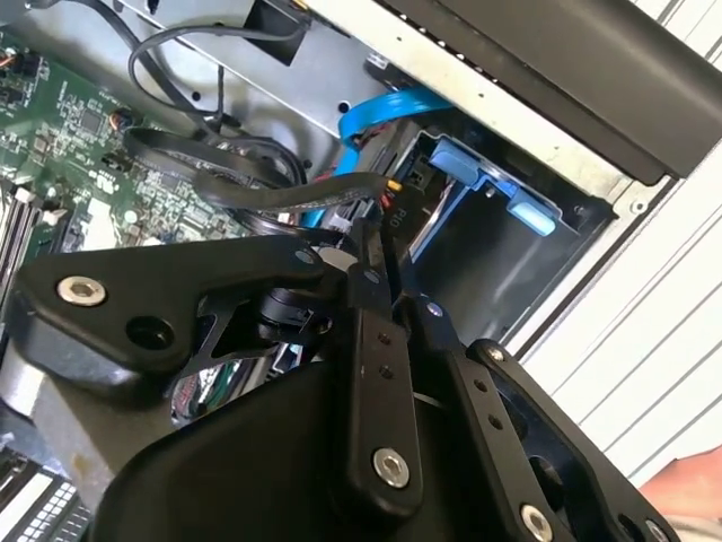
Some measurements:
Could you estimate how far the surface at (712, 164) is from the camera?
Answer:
Approx. 28.6 centimeters.
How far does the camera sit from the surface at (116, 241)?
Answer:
Approx. 31.3 centimeters.
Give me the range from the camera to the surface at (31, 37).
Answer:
Approx. 27.6 centimeters.
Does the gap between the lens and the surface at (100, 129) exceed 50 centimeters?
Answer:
Nope.
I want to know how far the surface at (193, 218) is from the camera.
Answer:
Approx. 30.4 centimeters.
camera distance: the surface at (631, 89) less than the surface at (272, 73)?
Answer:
Yep.
